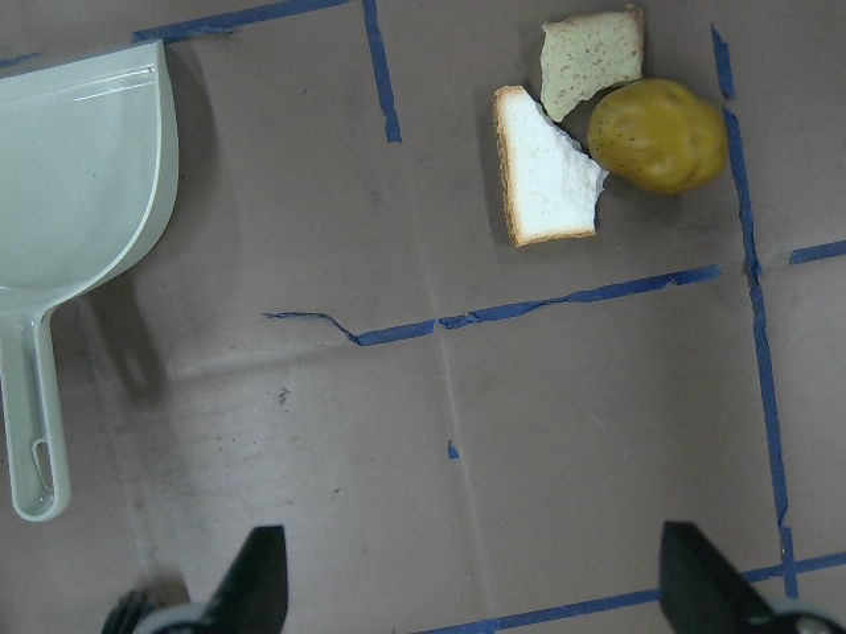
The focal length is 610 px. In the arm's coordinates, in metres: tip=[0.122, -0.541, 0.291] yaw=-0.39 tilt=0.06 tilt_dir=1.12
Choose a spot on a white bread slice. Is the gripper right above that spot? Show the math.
White bread slice: at (546, 169)
Spot straight below the gripper: (442, 376)
Offset right in the image ≈ 0.074 m
Offset up in the image ≈ 0.146 m
Image right, in the arm's axes = (cos(yaw), sin(yaw)) = (cos(-0.39), sin(-0.39)) = (0.925, -0.380)
Image up, in the arm's axes = (-sin(yaw), cos(yaw)) = (0.380, 0.925)
Move = offset right · image right + offset up · image up = 0.074 · (0.925, -0.380) + 0.146 · (0.380, 0.925) = (0.124, 0.107) m
Goal = tip + move = (0.122, -0.541) + (0.124, 0.107) = (0.246, -0.434) m
Length of the move = √(0.124² + 0.107²) = 0.164 m
Lined up (within 0.02 m)? 0.164 ≥ 0.02, so no
